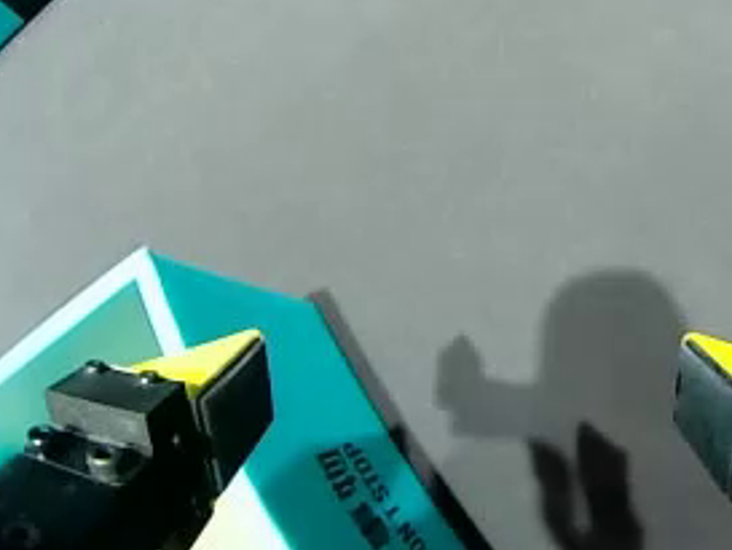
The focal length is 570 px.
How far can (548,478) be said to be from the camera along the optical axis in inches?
10.34

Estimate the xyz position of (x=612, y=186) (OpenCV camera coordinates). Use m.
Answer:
(0.127, -0.043, 0.271)

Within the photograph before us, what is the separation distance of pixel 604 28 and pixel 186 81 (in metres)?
0.28

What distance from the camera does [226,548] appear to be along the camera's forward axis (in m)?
0.31

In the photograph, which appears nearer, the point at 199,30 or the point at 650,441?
the point at 650,441

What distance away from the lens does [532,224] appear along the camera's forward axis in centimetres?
28.3

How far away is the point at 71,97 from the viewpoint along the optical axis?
415 millimetres

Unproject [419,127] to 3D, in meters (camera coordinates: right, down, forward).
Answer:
(0.029, -0.083, 0.311)

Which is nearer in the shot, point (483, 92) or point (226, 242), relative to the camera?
point (483, 92)

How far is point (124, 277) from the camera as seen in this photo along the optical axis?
186 millimetres

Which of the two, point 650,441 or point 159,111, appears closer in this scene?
point 650,441

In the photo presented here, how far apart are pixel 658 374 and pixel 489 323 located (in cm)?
8.9

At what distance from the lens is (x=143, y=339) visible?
218 mm

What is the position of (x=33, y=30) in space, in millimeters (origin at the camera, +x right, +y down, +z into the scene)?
(-346, -208, 458)

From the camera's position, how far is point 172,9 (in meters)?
0.39

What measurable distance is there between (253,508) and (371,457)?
0.10m

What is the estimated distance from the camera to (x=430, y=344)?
11.47 inches

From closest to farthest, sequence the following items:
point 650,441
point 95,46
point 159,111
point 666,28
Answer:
point 650,441, point 666,28, point 159,111, point 95,46

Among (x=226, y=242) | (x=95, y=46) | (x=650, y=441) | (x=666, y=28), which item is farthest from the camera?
(x=95, y=46)

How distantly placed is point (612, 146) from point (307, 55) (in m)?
0.20

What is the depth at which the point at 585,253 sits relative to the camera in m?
0.27

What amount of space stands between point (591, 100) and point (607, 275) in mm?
97

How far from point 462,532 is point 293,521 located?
13.9cm
